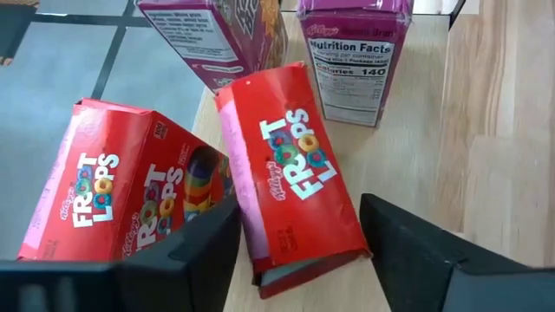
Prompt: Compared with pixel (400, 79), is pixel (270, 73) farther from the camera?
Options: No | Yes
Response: No

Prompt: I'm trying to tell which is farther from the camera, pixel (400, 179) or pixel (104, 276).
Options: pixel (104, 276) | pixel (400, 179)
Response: pixel (400, 179)

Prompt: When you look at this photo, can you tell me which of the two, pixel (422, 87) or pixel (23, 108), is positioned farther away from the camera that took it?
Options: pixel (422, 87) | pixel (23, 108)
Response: pixel (23, 108)

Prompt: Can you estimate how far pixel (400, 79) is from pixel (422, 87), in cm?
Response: 1.8 cm

